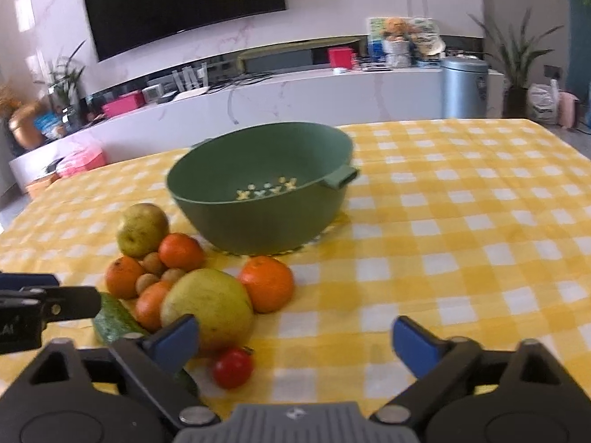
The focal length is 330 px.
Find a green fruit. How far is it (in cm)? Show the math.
Position in the image: (208, 294)
Endpoints: (174, 284), (248, 337)
Span in pixels = sqrt((248 - 174)^2 + (337 - 284)^2) = 91 px
Actual span ≈ 6.4 cm
Depth = focal length * actual span / span in pixels = 330 * 6.4 / 91 = 23.2 cm
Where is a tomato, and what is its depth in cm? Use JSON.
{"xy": [233, 368], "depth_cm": 20.6}
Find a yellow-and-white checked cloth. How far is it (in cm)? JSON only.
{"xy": [487, 232], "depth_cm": 30.1}
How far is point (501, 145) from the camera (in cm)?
45.8
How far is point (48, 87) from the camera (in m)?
1.713
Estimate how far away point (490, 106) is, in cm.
153.9
